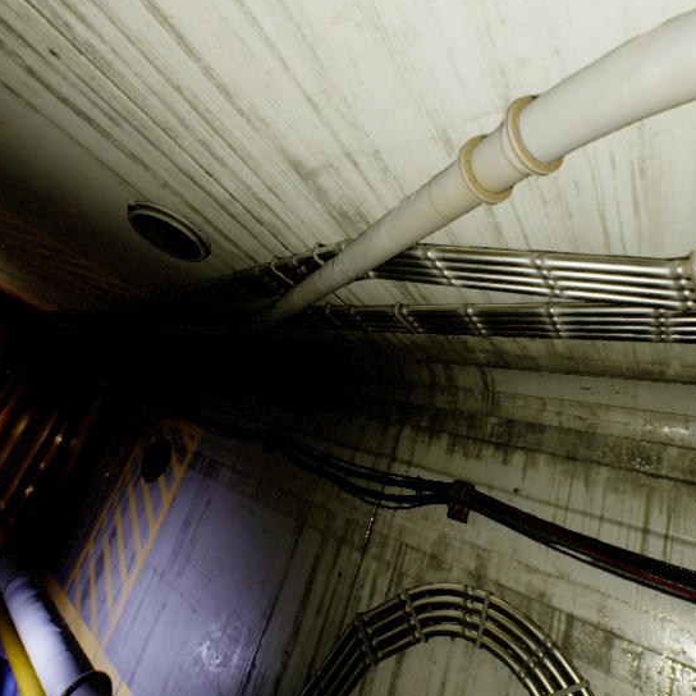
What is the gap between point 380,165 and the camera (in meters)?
2.34

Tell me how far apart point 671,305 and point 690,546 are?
84.5 inches

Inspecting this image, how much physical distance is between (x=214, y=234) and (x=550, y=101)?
9.76 feet

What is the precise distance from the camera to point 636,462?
3769 mm

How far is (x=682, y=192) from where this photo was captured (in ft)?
6.37

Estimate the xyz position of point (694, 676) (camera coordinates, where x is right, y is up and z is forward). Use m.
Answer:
(2.40, -2.29, 3.04)

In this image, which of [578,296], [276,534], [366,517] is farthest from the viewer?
[276,534]

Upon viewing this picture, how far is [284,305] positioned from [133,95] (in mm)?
2118

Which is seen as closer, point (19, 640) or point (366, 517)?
point (366, 517)

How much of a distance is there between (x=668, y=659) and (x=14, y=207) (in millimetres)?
7720

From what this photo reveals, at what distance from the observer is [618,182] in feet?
6.53

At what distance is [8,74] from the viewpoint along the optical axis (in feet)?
8.56

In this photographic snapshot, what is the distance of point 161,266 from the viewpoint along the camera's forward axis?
4.96 metres

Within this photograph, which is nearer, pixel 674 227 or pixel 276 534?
pixel 674 227

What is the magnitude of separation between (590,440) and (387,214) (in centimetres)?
305

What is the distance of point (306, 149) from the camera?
7.87 feet

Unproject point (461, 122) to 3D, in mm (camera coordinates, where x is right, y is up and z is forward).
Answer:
(523, 1059, 1946)

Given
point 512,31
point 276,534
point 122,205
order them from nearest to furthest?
point 512,31 → point 122,205 → point 276,534

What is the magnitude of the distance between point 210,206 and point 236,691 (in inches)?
213

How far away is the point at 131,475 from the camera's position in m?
8.03

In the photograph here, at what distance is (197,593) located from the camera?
5742 millimetres

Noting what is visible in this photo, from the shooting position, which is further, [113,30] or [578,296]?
[578,296]

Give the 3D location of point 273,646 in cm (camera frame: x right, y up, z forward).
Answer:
(-89, -349, 478)
